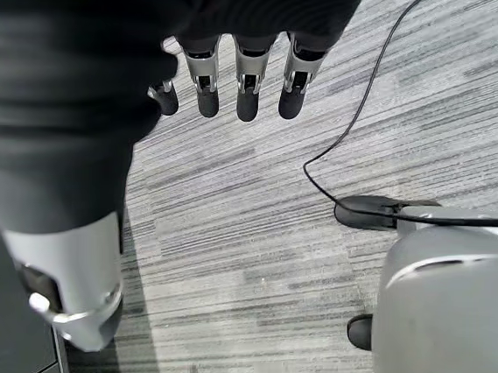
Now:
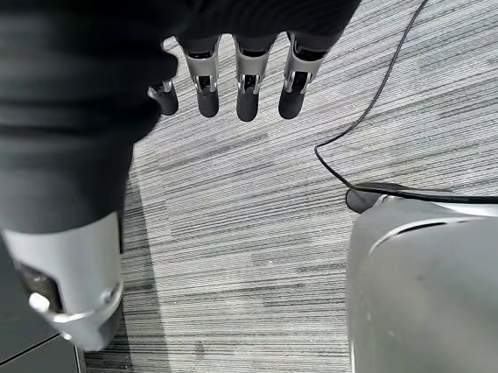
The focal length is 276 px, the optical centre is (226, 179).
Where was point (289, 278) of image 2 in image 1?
[282, 296]
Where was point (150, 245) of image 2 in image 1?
[140, 266]
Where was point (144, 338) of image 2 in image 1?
[136, 364]
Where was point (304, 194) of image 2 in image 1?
[293, 209]
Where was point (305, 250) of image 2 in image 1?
[296, 266]
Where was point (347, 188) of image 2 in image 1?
[335, 202]
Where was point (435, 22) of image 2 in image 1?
[412, 36]
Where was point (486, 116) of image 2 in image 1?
[465, 126]
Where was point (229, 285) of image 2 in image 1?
[222, 305]
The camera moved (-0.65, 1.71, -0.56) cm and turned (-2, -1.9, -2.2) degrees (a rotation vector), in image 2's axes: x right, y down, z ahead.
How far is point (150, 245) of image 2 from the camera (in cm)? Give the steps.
Match in image 1: (140, 266)
Lens distortion: small
Corrected for the turn = (140, 266) rotated by (2, 1.9, 2.2) degrees = (148, 252)
Shift in y = 252 − 245 = 7 px, too small to triangulate
Depth ≈ 80.5 cm
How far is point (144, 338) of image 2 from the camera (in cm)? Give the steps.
Match in image 1: (136, 364)
Lens distortion: small
Corrected for the turn = (136, 364) rotated by (2, 1.9, 2.2) degrees = (141, 345)
Shift in y = 345 − 338 = 7 px, too small to triangulate
Depth ≈ 80.6 cm
